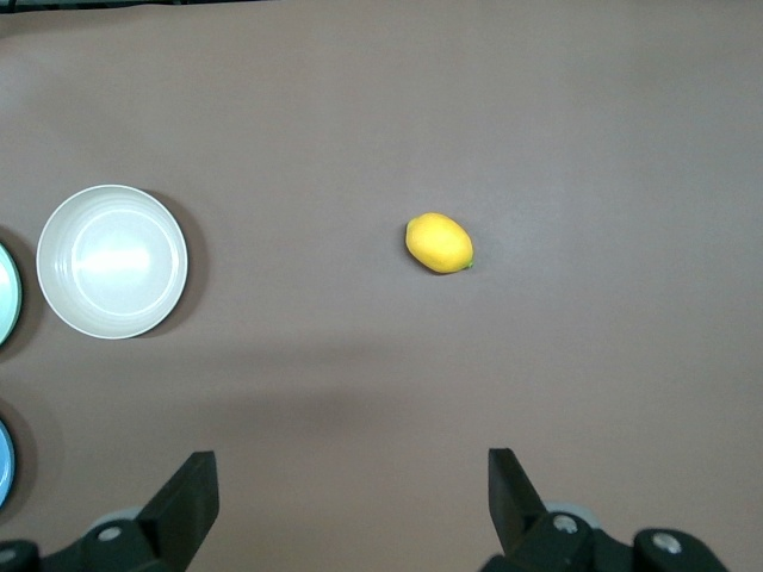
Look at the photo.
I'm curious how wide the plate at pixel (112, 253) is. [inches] 7.7
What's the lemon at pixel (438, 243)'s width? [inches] 3.1
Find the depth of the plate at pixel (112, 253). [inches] 23.8
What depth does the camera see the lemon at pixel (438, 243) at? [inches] 21.7
